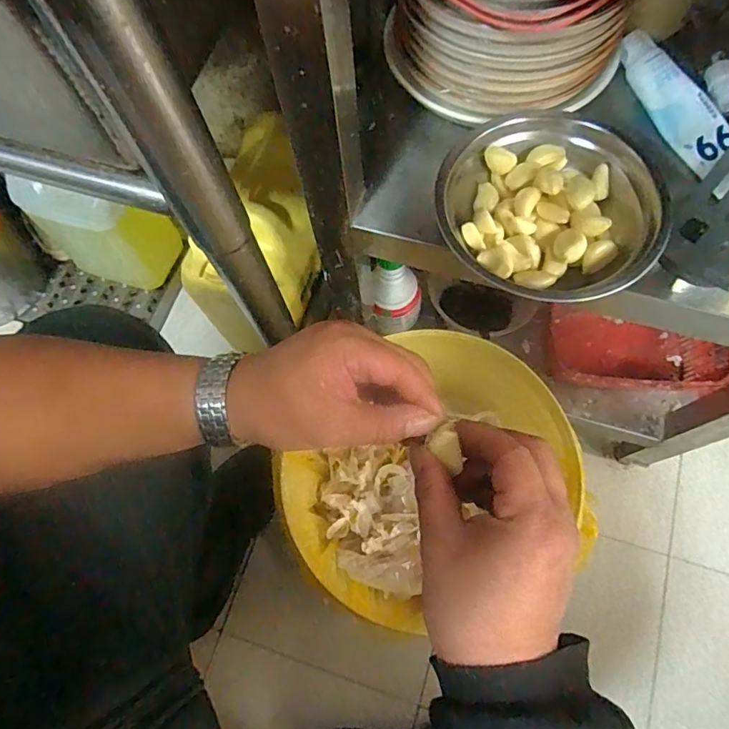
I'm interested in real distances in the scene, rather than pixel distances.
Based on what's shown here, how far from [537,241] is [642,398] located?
38.7 centimetres

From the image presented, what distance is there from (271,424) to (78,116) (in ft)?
0.754

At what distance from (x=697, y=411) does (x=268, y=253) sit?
20.50 inches

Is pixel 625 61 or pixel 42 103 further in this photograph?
pixel 625 61

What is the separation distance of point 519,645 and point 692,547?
2.248 feet

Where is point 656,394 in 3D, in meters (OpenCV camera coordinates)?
(0.391, 0.040, 0.668)

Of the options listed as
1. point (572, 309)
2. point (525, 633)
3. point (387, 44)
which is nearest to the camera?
point (525, 633)

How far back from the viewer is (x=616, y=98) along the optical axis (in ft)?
1.473

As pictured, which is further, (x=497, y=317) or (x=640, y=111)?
(x=497, y=317)

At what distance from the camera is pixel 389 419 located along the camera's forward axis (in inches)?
11.40

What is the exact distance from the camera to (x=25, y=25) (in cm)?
25.8

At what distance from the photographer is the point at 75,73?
28.5 cm

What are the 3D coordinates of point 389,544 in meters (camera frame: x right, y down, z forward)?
(0.027, 0.194, 0.541)

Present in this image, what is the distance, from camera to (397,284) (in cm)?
60.2

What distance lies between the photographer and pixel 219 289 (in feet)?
2.028

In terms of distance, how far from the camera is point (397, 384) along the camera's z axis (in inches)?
11.72

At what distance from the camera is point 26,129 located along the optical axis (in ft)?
1.159

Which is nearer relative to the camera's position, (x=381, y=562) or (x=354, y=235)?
(x=354, y=235)

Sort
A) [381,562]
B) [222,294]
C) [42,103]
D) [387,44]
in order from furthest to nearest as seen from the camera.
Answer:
[222,294]
[381,562]
[387,44]
[42,103]

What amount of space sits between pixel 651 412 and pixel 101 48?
2.247ft

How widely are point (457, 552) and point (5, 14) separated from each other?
34.9cm

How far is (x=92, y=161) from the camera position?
365 mm

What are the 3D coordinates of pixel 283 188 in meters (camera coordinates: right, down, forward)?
(-0.102, -0.221, 0.640)
